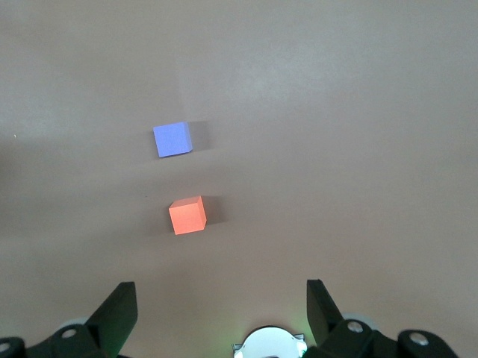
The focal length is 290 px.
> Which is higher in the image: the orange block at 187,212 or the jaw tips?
The orange block at 187,212
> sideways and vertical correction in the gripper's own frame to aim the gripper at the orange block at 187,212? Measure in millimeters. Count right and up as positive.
(-97, -58)
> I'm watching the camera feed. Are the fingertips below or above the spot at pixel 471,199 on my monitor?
Below
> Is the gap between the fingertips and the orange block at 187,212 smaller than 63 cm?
Yes
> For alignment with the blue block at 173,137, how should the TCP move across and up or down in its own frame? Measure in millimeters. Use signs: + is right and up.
(-117, 96)
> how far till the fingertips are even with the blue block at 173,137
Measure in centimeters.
41.8
